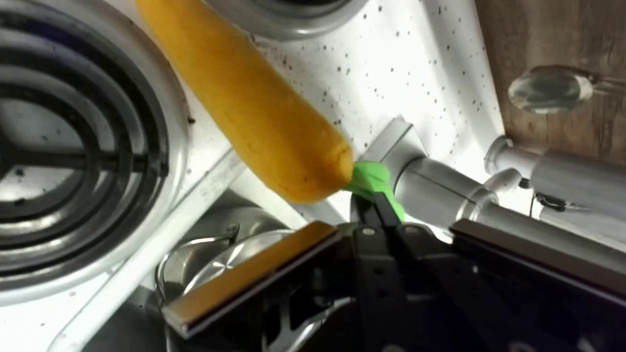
Between the surface at (109, 158) and the surface at (37, 34), the one that comes first in depth is the surface at (37, 34).
The camera depth at the surface at (189, 257) is 22.6 centimetres.
The surface at (37, 34) and the surface at (470, 143) are 33.0 centimetres apart.
Going straight from the surface at (403, 121) to the surface at (189, 257) covers 18.1 centimetres.
